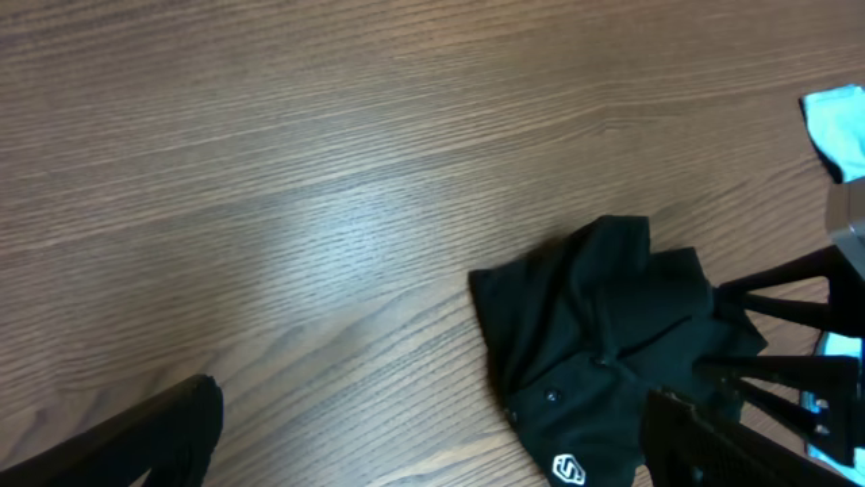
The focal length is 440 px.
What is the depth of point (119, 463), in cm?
6.6
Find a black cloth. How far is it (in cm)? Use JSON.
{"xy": [599, 323], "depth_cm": 29.2}
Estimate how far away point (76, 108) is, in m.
0.266
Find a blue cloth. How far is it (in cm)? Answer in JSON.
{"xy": [833, 107], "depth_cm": 48.6}
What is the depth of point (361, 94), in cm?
32.4
